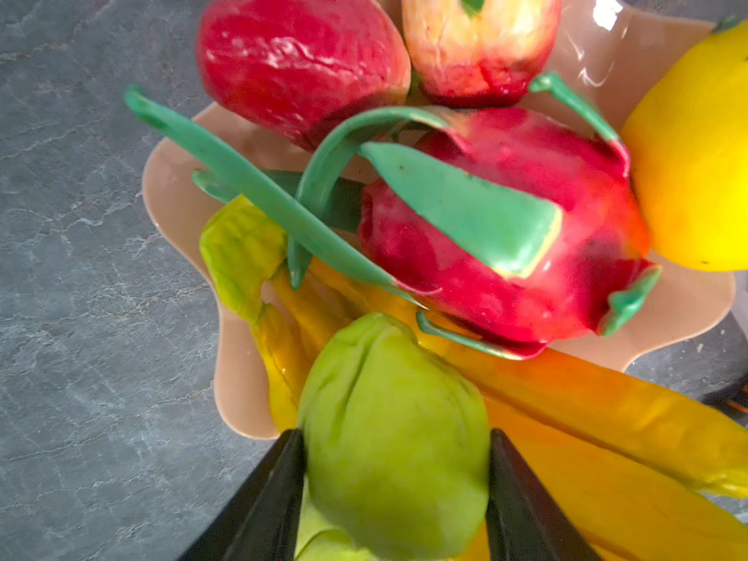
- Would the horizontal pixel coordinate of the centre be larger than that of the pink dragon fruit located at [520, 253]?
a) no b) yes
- a)
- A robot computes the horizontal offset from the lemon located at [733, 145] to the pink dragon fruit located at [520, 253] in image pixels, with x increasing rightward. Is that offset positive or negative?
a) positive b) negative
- b)
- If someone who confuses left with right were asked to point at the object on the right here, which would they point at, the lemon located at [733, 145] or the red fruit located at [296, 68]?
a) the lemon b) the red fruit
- b)
